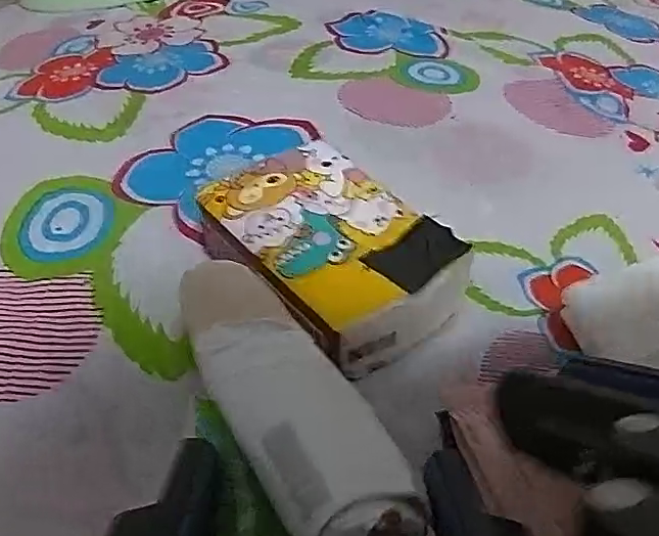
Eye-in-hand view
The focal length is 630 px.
<question>Out of point (486, 454) and point (294, 257), which one is the farther away?</question>
<answer>Point (294, 257).</answer>
<question>Out of point (110, 101) and point (326, 201), which one is the farther away?</question>
<answer>Point (110, 101).</answer>
<question>Out of point (188, 96) and point (62, 355), which one is the farther away?</question>
<answer>Point (188, 96).</answer>
<question>I'd like the distance from the camera to point (344, 294). Roughly is fine. Don't use digits.</question>
<answer>Sixteen centimetres.</answer>
<question>Next, the distance between point (110, 101) and point (344, 294). Roughly is fine. Don't use digits.</question>
<answer>Twenty centimetres.</answer>
<question>Determine the distance from point (62, 355) to point (294, 257). Roughly is fine. Don't use digits.</question>
<answer>Seven centimetres.</answer>
